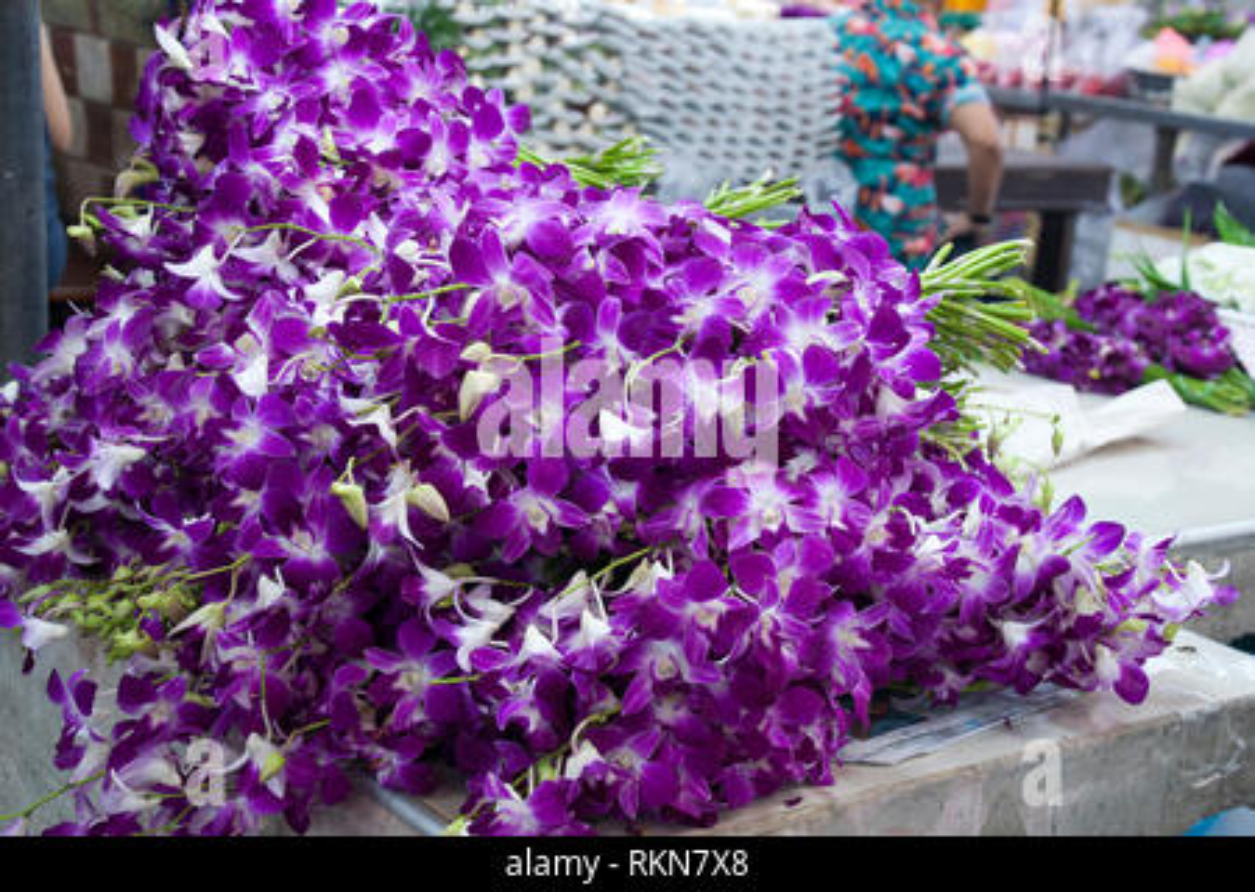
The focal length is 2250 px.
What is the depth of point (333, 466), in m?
2.02
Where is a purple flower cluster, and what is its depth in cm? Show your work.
Position in the image: (1133, 341)
Opposite edges: (1024, 358), (1228, 333)
Apparent size = √((1228 − 1024)² + (358 − 333)²) = 206 px
Real size ≈ 28.0 cm
Depth = focal length × real size / apparent size = 2250 × 28.0 / 206 = 305.8 cm
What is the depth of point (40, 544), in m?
2.17
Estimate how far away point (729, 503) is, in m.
1.97
